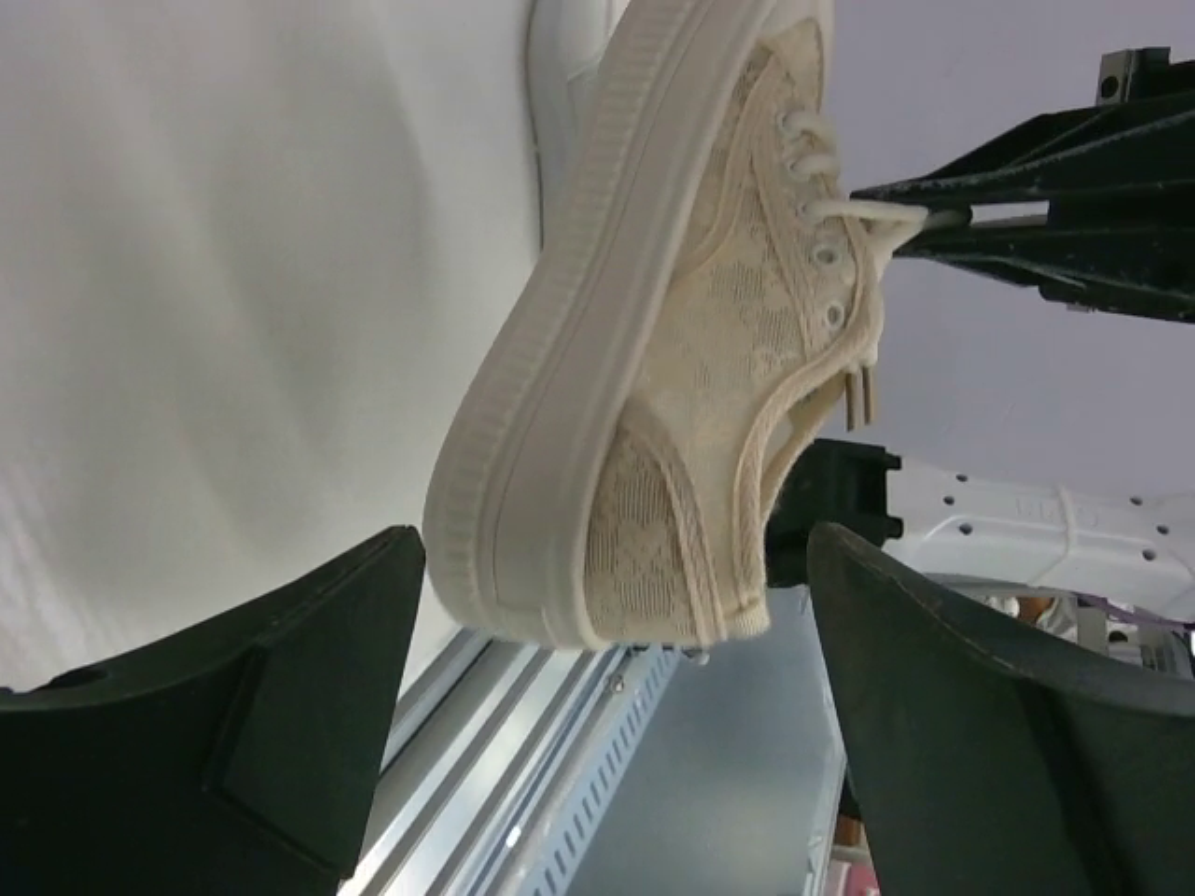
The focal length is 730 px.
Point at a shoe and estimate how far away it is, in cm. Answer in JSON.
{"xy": [695, 322], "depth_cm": 18.8}
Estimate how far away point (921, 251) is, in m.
0.21
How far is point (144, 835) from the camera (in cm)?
6.5
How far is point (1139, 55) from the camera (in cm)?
21.3
